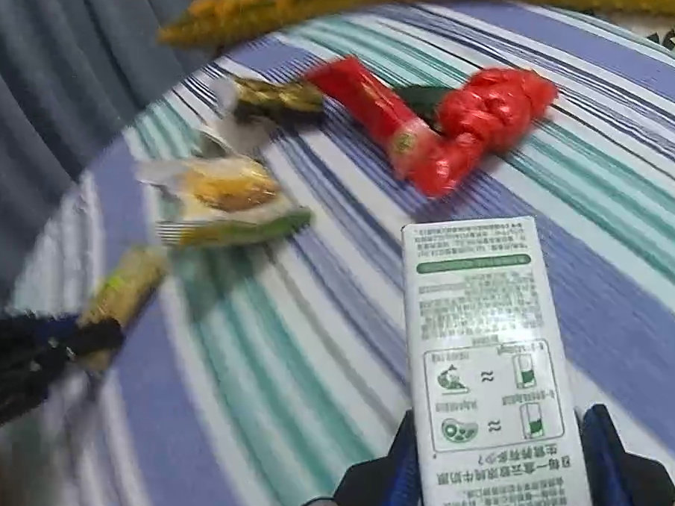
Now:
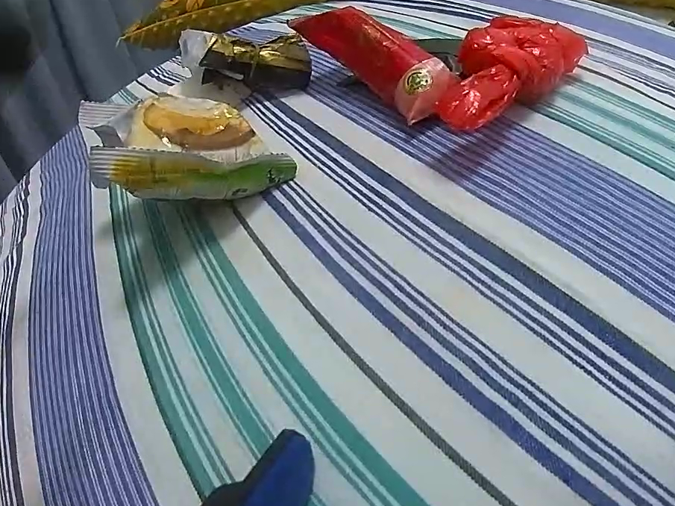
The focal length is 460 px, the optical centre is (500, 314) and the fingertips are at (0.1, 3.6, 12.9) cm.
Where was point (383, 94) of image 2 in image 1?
[380, 143]
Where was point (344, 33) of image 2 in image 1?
[347, 87]
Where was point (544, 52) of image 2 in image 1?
[511, 109]
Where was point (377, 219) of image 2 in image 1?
[369, 265]
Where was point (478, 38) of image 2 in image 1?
[453, 103]
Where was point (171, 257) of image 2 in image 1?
[222, 284]
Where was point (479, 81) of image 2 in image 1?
[448, 151]
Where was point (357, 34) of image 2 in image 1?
[357, 90]
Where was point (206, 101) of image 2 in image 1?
[239, 159]
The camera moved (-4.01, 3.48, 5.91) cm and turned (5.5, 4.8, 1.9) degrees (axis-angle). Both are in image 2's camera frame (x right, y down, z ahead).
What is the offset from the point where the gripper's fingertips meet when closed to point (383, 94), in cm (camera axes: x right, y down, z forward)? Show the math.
Same point in image 1: (380, 143)
Lens distortion: too large to triangulate
Depth: about 20.5 cm
Right of the camera: about -5.8 cm
Down from the camera: about -10.9 cm
Offset = (right, down, depth) - fingertips = (-5.8, -10.9, 20.5) - (0.1, 3.6, 12.9) = (-5.9, -14.5, 7.6) cm
Would the fingertips close on that exact spot? no
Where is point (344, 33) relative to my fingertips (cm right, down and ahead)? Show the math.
Same point in image 1: (347, 87)
Lens distortion: too large to triangulate
Depth: about 20.5 cm
Right of the camera: about -8.5 cm
Down from the camera: about -15.2 cm
Offset = (right, down, depth) - fingertips = (-8.5, -15.2, 20.5) - (0.1, 3.6, 12.9) = (-8.6, -18.8, 7.6) cm
Would the fingertips close on that exact spot? no
